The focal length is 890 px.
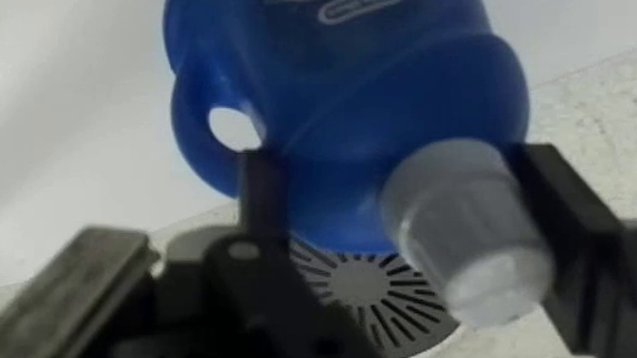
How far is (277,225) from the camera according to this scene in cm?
13.5

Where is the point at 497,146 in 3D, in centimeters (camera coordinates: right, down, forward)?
(3.2, -0.6, 16.5)

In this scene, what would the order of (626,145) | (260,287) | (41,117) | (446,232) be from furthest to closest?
(626,145)
(41,117)
(446,232)
(260,287)

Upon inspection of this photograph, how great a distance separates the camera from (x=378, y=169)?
16.1 cm

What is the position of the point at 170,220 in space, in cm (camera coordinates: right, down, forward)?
(-5.1, 1.4, 30.5)

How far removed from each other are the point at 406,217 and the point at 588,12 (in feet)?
0.414

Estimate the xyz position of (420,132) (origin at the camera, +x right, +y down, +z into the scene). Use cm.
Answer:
(1.8, -0.8, 16.1)

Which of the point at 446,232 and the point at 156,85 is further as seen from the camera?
the point at 156,85

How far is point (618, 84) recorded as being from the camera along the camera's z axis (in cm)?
74.2

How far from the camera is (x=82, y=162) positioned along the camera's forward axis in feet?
0.962

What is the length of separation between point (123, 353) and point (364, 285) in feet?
2.554

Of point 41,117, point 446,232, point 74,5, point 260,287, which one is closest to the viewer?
point 260,287

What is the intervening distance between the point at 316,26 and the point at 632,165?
665mm

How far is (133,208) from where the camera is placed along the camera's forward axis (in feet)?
0.995

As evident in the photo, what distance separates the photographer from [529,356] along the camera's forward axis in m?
0.942

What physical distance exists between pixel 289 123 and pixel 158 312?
0.192 ft

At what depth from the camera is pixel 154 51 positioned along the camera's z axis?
26.6cm

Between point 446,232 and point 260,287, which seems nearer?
point 260,287

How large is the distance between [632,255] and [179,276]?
6.3 centimetres

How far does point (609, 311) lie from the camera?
0.134 meters

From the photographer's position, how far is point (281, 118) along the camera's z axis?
16.9cm
